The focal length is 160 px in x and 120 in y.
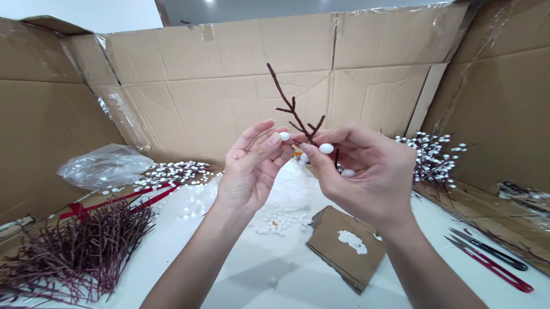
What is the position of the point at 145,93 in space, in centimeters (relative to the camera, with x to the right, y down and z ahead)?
(-45.0, -28.0, 53.9)

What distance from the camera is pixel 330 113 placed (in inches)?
23.20

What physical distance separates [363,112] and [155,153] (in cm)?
88.3

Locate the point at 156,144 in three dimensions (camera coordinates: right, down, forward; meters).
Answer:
(-0.501, -0.059, 0.663)

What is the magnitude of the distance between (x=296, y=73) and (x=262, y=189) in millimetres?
536

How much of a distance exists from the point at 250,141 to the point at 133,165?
0.606 meters

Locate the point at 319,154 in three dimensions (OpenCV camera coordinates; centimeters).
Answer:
(3.6, 0.0, 13.0)

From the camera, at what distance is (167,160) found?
72.6 centimetres

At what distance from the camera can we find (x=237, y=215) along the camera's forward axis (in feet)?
0.528

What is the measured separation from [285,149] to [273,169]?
0.127ft

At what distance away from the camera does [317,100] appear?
1.828 feet

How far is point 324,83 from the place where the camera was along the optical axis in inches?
20.66

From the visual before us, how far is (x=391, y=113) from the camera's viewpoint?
0.593 meters

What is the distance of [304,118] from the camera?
603 millimetres

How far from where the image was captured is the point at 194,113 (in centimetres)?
58.9

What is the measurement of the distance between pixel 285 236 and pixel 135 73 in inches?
30.32

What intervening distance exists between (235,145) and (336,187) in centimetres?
11.8

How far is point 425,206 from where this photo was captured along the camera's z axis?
1.343ft
